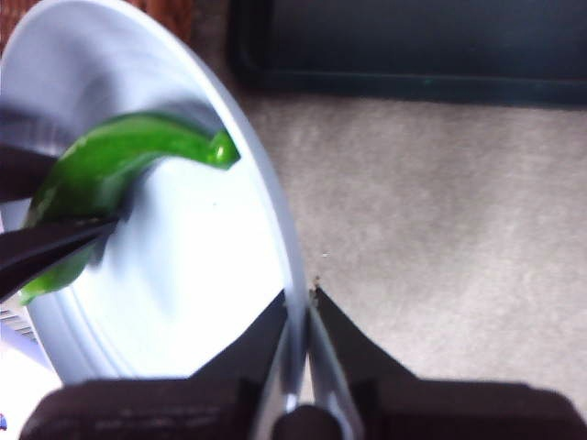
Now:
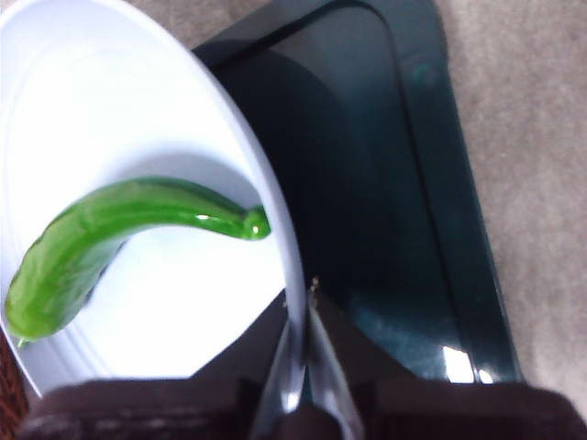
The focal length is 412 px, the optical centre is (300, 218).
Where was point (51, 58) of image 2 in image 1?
out of view
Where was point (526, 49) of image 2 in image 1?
out of view
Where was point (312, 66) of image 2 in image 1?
out of view
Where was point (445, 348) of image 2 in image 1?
out of view
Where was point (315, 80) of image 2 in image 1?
out of view
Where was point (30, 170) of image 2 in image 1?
out of view
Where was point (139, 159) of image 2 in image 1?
out of view
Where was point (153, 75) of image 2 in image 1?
out of view
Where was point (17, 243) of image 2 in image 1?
out of view
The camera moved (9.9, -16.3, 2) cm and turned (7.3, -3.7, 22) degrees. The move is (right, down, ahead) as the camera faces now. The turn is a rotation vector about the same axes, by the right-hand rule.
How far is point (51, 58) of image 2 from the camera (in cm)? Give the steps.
Same point in image 1: out of view, so can't triangulate
Depth ~ 15.8 cm
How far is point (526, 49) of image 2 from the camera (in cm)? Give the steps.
Same point in image 1: out of view, so can't triangulate
Depth ~ 10.8 cm
